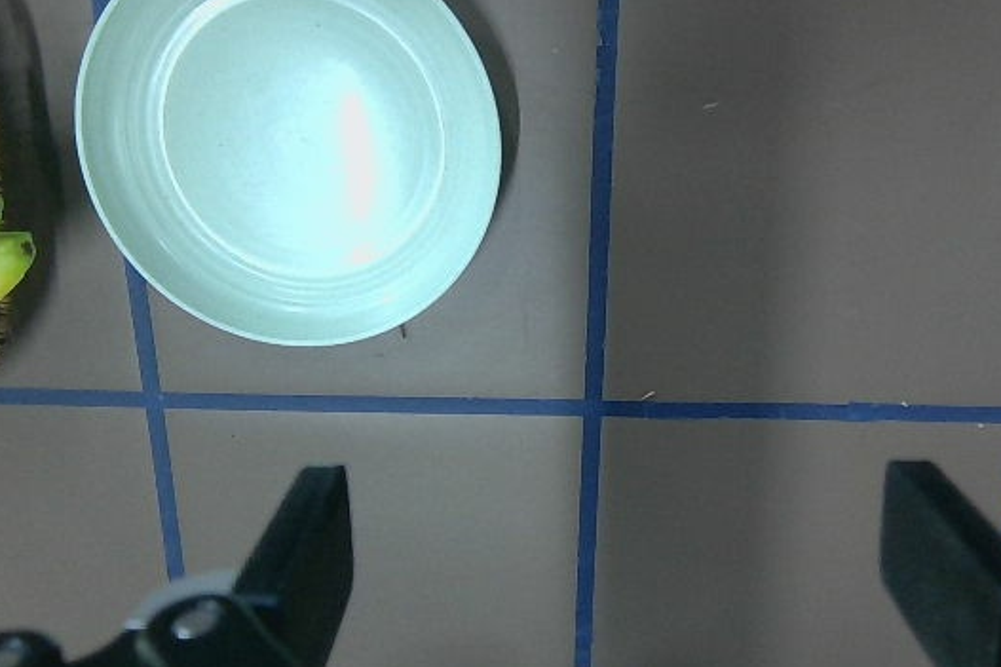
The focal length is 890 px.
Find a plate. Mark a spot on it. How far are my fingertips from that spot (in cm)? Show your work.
Where the fingertips would meet: at (614, 481), depth ~ 15.9 cm
Plate: at (291, 132), depth ~ 42.6 cm
Ahead = object depth - fingertip depth = 42.6 - 15.9 = 26.7 cm
Right of the fingertips ~ -13.6 cm
Down from the fingertips ~ -10.3 cm
Distance = sqrt(ahead**2 + right**2 + down**2) = sqrt(26.7**2 + (-13.6)**2 + (-10.3)**2) = 31.7 cm
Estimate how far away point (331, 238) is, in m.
0.44
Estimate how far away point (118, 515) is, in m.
0.50
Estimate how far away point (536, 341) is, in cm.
46.4
